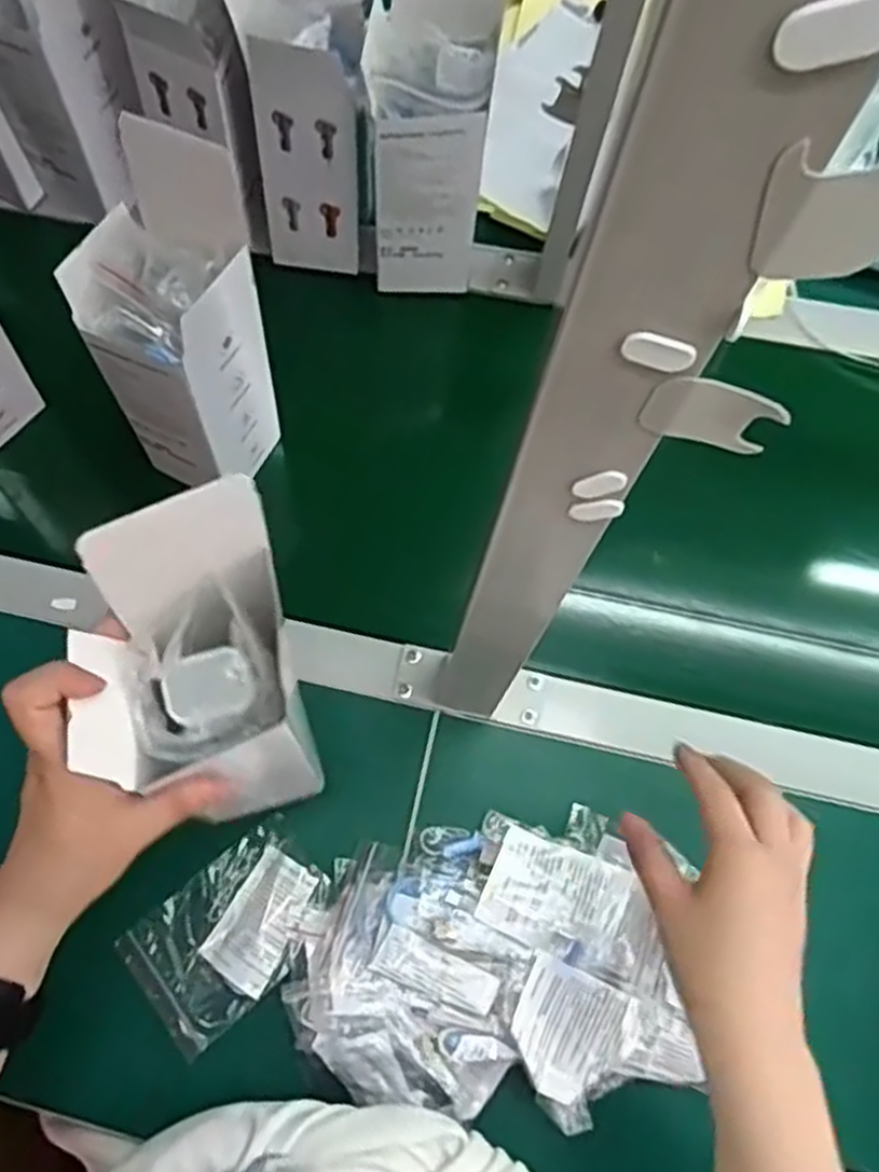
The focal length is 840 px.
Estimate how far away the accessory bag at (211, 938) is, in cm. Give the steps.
Endpoints: (151, 1007), (316, 866)
Real size ≈ 13.6 cm
Size in pixels = √((316 − 151)² + (1007 − 866)²) = 217 px
Depth = focal length × real size / size in pixels = 840 × 13.6 / 217 = 52.6 cm
